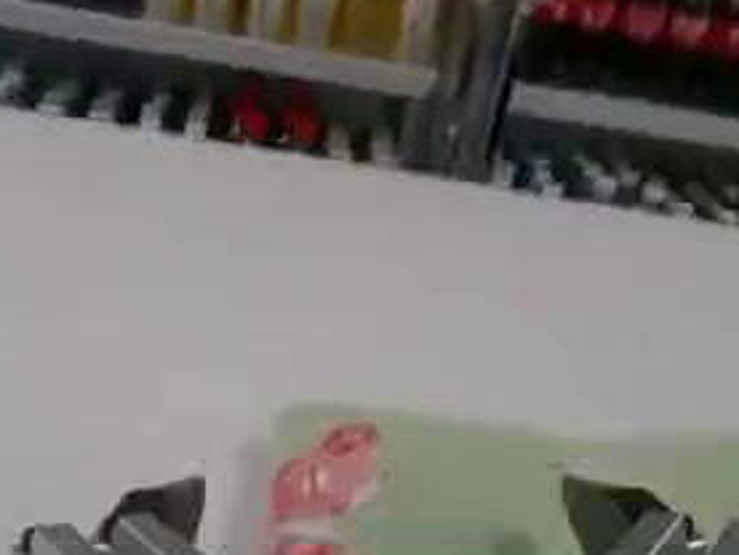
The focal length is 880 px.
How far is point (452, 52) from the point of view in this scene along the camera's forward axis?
4.061ft

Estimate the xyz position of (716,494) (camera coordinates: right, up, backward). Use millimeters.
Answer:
(131, -82, -338)

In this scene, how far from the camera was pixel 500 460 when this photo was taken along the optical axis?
328 mm

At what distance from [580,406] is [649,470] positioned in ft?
0.142

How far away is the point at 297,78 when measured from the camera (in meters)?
1.465

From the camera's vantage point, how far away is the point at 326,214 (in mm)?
514

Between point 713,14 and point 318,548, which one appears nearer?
point 318,548

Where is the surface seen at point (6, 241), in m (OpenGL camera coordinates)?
(-0.170, 0.017, -0.404)

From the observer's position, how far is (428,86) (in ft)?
4.212

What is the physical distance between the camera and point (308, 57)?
125.0 cm

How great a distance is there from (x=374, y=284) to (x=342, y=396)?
0.109m

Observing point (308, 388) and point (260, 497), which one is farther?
point (308, 388)

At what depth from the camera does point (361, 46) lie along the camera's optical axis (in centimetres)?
128.9

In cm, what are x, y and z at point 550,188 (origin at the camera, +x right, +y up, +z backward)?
(28.3, 14.0, -139.6)

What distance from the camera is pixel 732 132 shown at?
1356 millimetres

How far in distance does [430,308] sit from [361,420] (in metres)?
0.112

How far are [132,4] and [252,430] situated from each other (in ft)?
3.466

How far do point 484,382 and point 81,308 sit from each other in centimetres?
17.3

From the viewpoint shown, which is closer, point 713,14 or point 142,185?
point 142,185

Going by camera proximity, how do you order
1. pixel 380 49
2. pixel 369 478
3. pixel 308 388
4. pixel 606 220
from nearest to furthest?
pixel 369 478 < pixel 308 388 < pixel 606 220 < pixel 380 49

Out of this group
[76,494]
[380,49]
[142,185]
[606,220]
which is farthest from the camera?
[380,49]

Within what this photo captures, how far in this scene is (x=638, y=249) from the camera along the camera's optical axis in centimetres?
57.2

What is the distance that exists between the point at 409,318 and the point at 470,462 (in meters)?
0.107
